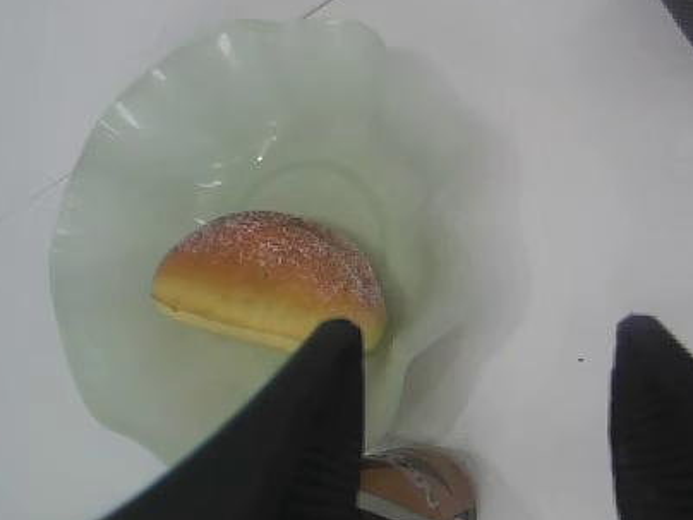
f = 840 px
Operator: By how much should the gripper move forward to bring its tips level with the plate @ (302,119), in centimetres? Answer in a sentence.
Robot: Moving straight along its axis, the tool tip reaches the level of the plate @ (302,119) after 32.1cm.
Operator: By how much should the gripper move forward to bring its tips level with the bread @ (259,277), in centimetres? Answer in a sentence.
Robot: Moving straight along its axis, the tool tip reaches the level of the bread @ (259,277) after 22.9cm.
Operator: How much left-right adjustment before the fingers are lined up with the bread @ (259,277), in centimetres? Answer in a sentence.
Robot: Lining my fingers up with the bread @ (259,277) takes a sideways move of 9.7cm to the left.
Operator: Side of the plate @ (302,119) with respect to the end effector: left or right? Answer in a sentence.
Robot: With respect to the fingers, the plate @ (302,119) is located on the left.
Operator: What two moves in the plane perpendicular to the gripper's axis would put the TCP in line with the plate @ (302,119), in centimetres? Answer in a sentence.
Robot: It's 9.2cm to the left and 6.9cm down in the gripper's frame.
